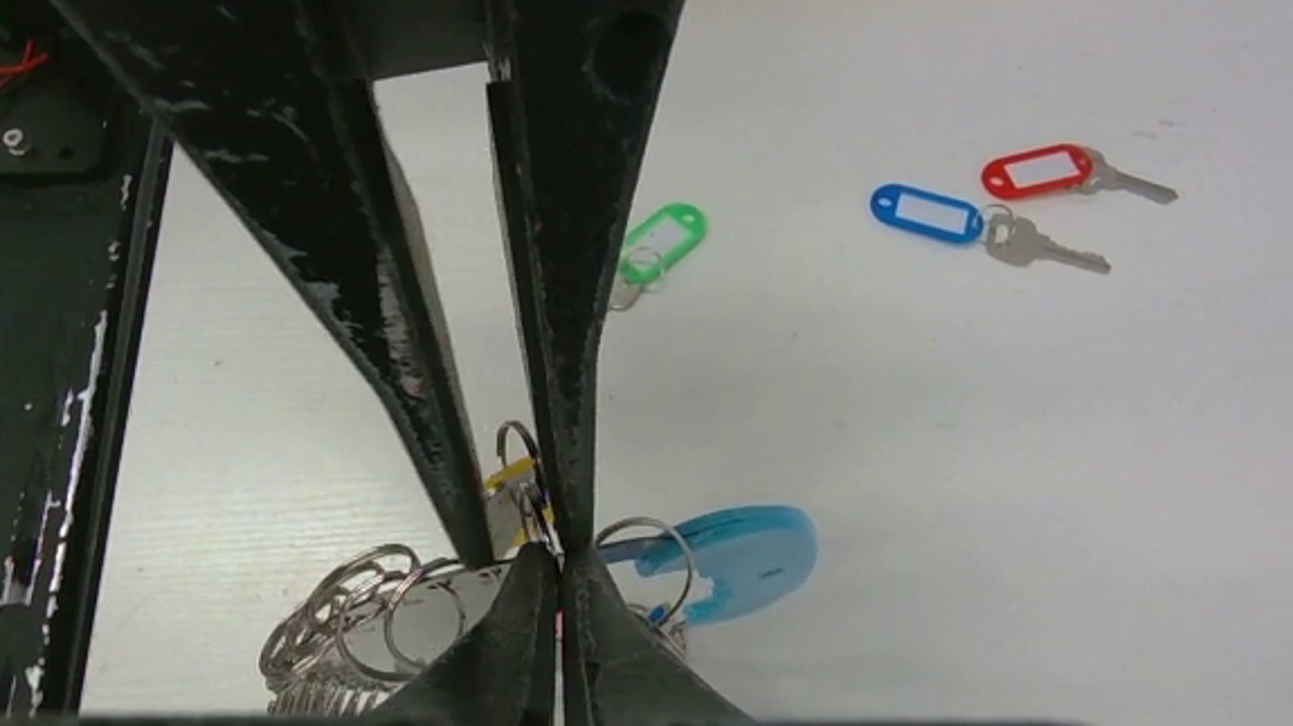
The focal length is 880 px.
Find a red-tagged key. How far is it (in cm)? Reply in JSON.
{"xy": [1051, 169], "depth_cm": 38.6}
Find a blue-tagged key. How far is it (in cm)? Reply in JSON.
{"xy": [916, 210], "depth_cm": 37.8}
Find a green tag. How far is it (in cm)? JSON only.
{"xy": [675, 230], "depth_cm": 37.4}
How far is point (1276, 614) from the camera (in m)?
0.318
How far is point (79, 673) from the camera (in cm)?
30.6
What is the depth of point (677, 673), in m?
0.090
